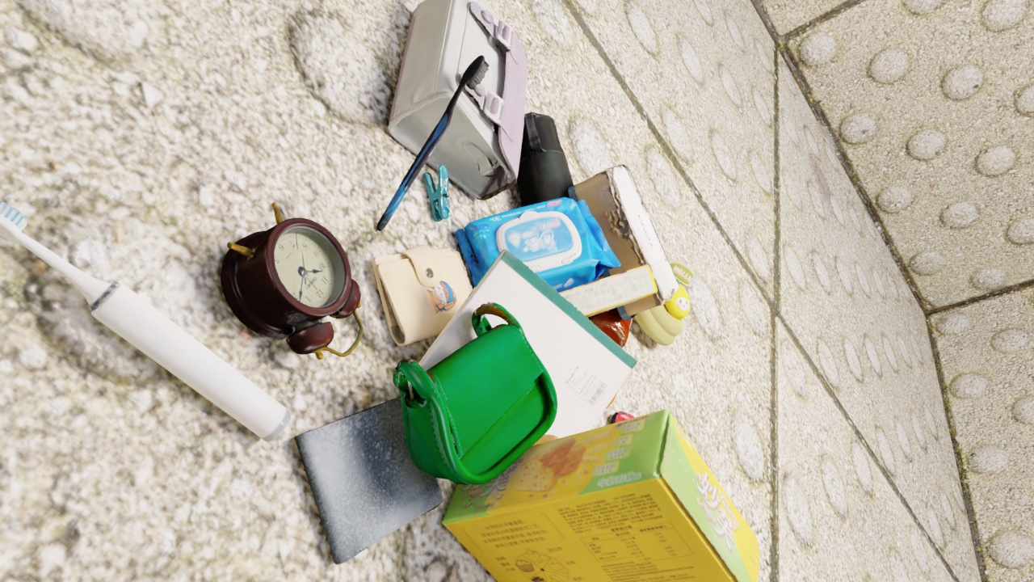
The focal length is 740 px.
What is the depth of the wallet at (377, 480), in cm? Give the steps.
Edges: (344, 417), (389, 534)
Physical size ≈ 9.7 cm
Apparent size = √((389 - 344)² + (534 - 417)²) = 125 px
Depth = focal length · physical size / apparent size = 740 · 9.7 / 125 = 57.4 cm
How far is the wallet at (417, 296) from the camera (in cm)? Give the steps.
Edges: (411, 248), (436, 336)
Physical size ≈ 8.5 cm
Apparent size = √((436 - 411)² + (336 - 248)²) = 91 px
Depth = focal length · physical size / apparent size = 740 · 8.5 / 91 = 69.1 cm
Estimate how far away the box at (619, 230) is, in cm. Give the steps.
Edges: (598, 173), (654, 307)
Physical size ≈ 16.8 cm
Apparent size = √((654 - 598)² + (307 - 173)²) = 145 px
Depth = focal length · physical size / apparent size = 740 · 16.8 / 145 = 85.7 cm
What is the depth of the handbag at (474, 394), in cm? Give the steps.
Edges: (409, 455), (542, 362)
Physical size ≈ 13.2 cm
Apparent size = √((542 - 409)² + (455 - 362)²) = 162 px
Depth = focal length · physical size / apparent size = 740 · 13.2 / 162 = 60.3 cm
